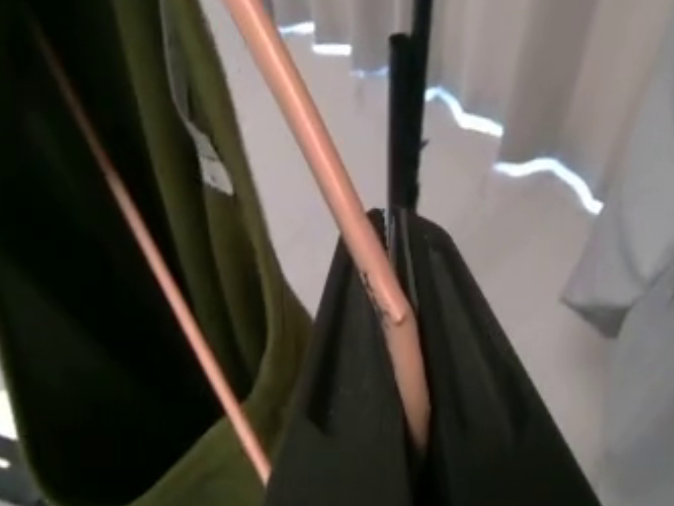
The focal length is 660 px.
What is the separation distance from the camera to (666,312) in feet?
1.859

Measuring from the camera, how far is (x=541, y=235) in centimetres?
151.9

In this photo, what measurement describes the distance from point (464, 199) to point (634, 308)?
984mm

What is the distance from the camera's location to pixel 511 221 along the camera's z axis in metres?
1.549

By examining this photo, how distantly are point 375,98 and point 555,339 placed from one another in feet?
2.858

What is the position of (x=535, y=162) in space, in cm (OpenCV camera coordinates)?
(50.2, -22.9, 165.0)

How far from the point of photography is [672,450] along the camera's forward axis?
0.544 m

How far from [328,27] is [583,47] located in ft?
2.714

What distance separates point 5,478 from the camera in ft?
3.753

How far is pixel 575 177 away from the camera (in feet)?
5.273

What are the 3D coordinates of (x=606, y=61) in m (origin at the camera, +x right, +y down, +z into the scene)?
(0.563, -0.401, 1.358)

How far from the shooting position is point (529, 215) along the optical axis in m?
1.562

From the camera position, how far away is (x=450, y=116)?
70.68 inches

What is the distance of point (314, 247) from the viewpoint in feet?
5.000

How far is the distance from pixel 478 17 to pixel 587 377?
0.861 metres

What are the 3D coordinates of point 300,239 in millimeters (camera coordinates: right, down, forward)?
(-85, -32, 1543)
